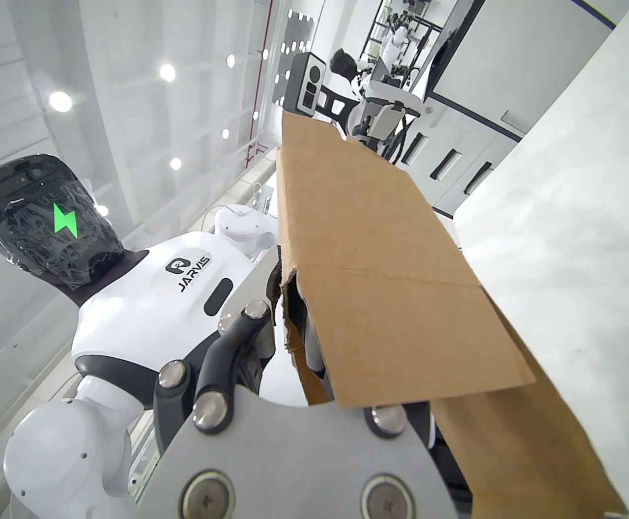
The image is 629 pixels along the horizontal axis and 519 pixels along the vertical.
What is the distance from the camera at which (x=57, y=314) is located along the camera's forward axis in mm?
3321

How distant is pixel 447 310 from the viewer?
80mm

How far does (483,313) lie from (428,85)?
0.896 m

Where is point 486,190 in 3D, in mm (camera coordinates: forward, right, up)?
(573, 473, 164)

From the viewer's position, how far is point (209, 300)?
359 millimetres

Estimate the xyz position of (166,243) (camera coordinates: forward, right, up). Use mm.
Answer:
(426, -245, 20)

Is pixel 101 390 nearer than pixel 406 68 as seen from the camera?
Yes

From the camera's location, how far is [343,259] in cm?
8.7

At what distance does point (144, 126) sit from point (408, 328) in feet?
16.645

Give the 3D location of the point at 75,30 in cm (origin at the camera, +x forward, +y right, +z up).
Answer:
(247.2, -270.4, 271.3)

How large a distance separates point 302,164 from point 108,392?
1.282 feet

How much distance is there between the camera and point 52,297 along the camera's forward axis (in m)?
3.198

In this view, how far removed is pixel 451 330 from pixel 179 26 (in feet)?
18.589

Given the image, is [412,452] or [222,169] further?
[222,169]

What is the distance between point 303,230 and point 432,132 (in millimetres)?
923

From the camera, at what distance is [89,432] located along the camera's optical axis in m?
0.260

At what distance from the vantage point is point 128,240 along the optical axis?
13.856ft

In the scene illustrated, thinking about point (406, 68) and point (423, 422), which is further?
point (406, 68)

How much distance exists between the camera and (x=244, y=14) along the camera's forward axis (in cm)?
460.8

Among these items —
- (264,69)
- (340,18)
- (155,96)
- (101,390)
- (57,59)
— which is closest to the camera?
(101,390)

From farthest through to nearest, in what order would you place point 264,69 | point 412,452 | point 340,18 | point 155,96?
point 264,69 > point 340,18 > point 155,96 > point 412,452

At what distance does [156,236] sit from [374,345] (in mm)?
5546

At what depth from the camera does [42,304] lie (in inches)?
121.87
